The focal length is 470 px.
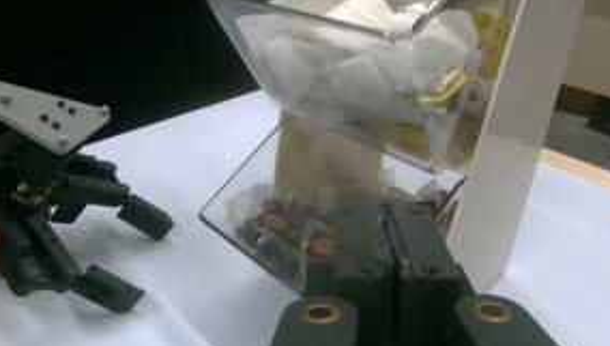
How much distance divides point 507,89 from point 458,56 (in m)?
0.04

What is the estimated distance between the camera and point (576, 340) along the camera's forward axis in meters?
0.28

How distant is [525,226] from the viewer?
38.1 cm

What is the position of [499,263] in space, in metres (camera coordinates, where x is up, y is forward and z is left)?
(-0.063, 0.316, -0.137)

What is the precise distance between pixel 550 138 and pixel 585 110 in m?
0.29

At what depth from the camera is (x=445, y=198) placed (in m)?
0.23

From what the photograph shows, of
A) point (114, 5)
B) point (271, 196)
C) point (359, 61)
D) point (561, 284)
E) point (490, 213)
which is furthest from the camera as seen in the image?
point (114, 5)

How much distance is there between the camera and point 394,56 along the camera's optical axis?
0.552ft

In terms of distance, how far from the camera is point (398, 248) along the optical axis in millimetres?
87

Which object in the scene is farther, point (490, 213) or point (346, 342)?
point (490, 213)

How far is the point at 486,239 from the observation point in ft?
0.90

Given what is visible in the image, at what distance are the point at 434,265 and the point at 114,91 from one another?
2.827 feet

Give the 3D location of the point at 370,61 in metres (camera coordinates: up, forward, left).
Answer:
(0.042, 0.180, -0.025)

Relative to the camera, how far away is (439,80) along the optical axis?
188 millimetres

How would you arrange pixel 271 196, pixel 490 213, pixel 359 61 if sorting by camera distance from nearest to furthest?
pixel 359 61 → pixel 490 213 → pixel 271 196

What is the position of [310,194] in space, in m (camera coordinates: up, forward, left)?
(-0.015, 0.310, -0.004)

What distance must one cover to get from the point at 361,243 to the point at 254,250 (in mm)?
181

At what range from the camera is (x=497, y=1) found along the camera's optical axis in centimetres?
19.8

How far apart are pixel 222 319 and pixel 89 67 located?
0.63 metres

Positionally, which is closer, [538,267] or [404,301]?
[404,301]

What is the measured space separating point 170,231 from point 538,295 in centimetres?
29.1

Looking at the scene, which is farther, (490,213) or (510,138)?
(490,213)

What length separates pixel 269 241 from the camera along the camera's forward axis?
0.27m
